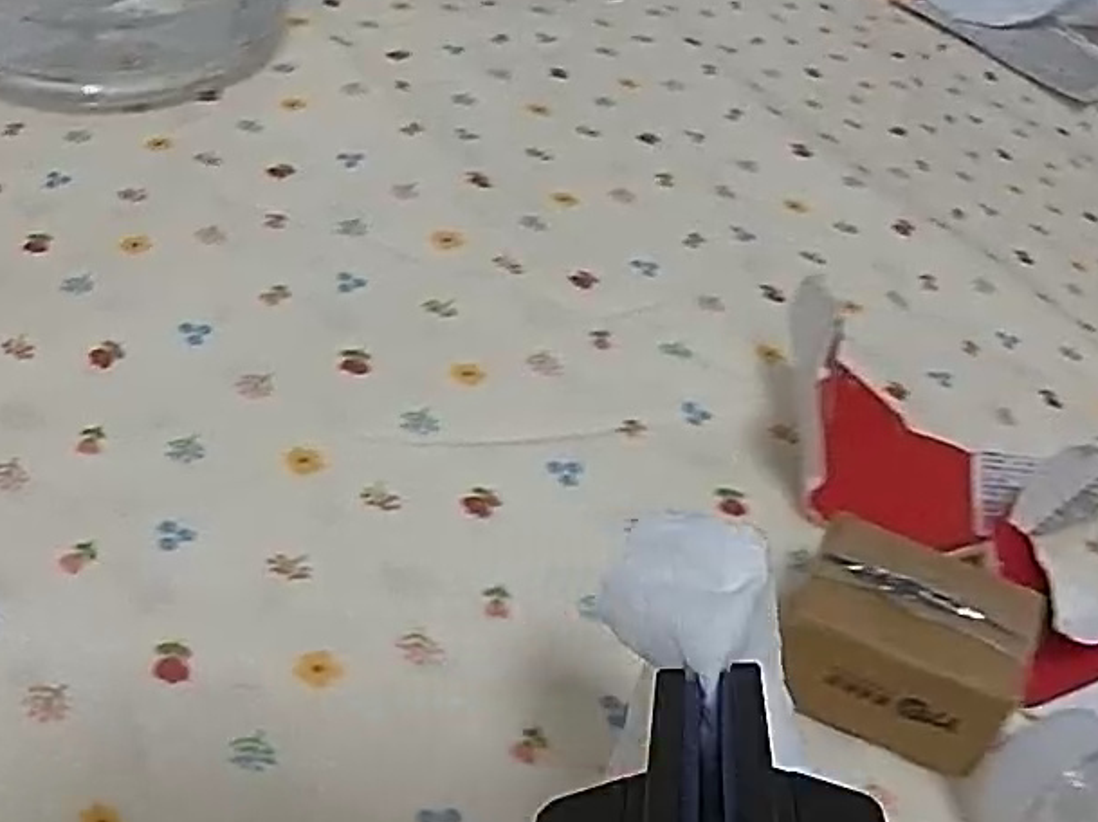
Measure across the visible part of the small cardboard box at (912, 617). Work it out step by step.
Physical span: about 4.0 cm
Endpoints: (861, 737), (942, 551)
Span in the image = sqrt((942 - 861)^2 + (737 - 551)^2) = 203 px
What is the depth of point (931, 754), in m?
0.205
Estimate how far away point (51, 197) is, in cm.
24.6
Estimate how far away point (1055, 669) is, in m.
0.229
